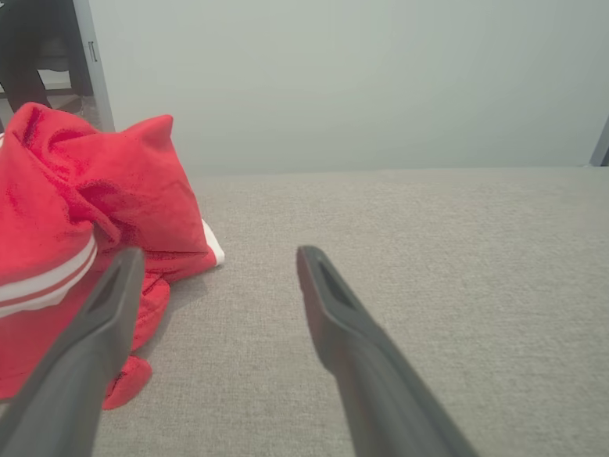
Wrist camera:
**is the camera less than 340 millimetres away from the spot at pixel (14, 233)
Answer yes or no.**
yes

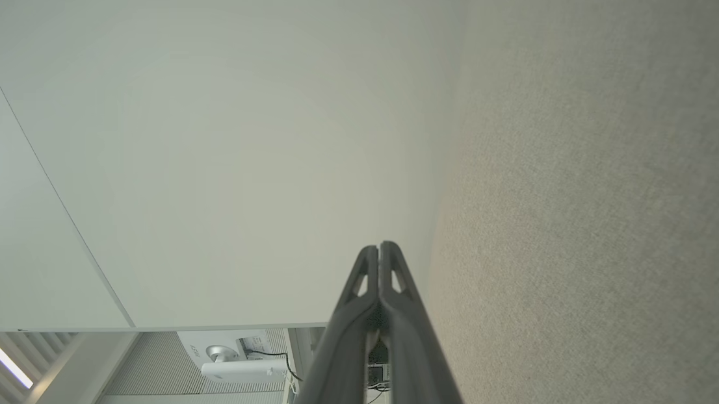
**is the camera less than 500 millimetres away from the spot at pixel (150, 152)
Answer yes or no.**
no

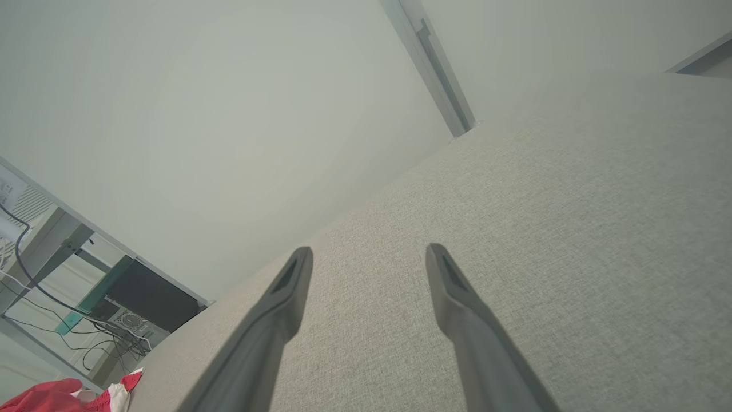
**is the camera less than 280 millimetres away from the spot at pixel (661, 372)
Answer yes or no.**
yes

